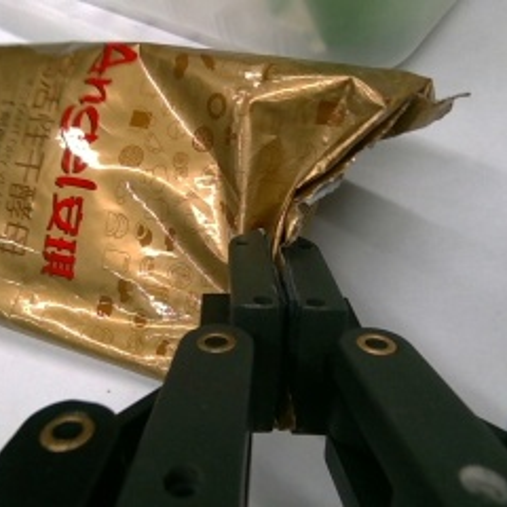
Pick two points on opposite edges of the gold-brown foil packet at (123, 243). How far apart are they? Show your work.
Real size ≈ 6.9 cm
Opposite edges: (111, 357), (144, 44)
Size in the image = sqrt((144 - 111)^2 + (357 - 44)^2) = 315 px
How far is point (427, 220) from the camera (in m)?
0.12
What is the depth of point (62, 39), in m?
0.20
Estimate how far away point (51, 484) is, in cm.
5.0
